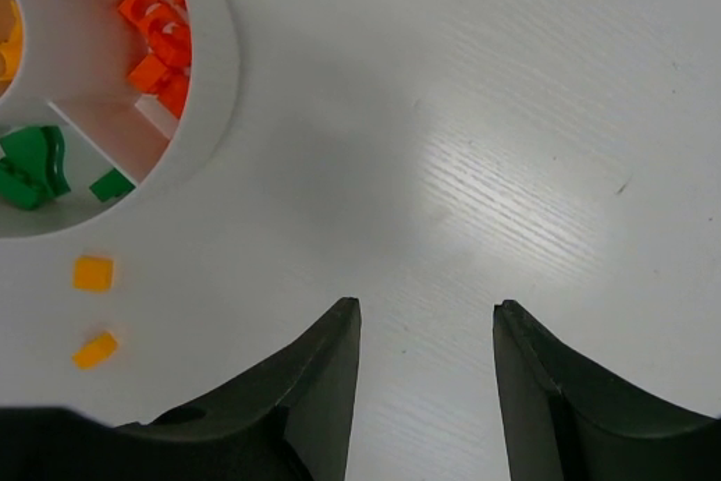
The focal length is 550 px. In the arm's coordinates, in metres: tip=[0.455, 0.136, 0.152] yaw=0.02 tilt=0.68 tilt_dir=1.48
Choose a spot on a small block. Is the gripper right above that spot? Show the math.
Small block: pixel (93, 271)
Going straight down, the gripper lands at: (402, 214)
Gap right in the image ~ -0.168 m
Gap up in the image ~ -0.026 m
Image right, in the arm's axes = (cos(yaw), sin(yaw)) = (cos(0.02), sin(0.02)) = (1.000, 0.020)
Image up, in the arm's axes = (-sin(yaw), cos(yaw)) = (-0.020, 1.000)
Move = gap right * image right + gap up * image up = -0.168 * (1.000, 0.020) + (-0.026) * (-0.020, 1.000) = (-0.167, -0.029) m
Target = tip + move = (0.455, 0.136) + (-0.167, -0.029) = (0.288, 0.107) m
Distance to move = sqrt((-0.167)**2 + (-0.029)**2) = 0.169 m
Lined up (within 0.02 m)? 0.169 >= 0.02, so no
